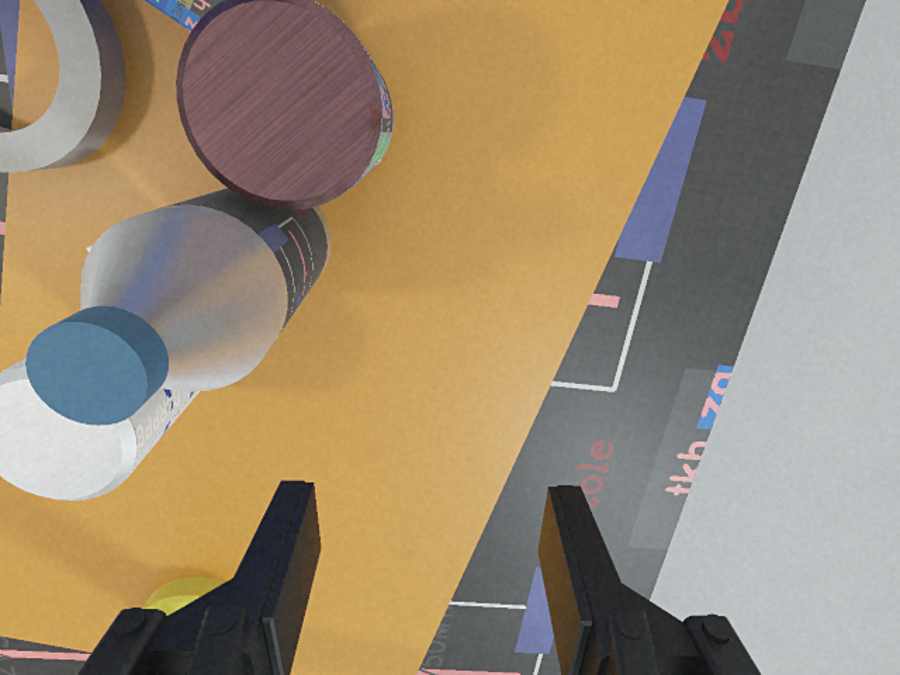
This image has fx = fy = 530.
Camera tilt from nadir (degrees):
22
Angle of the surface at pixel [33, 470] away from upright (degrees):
90
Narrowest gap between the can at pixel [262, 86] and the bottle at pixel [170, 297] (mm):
6
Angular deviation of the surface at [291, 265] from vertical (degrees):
0
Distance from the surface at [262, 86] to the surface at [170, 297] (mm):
84
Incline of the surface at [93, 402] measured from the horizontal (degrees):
0
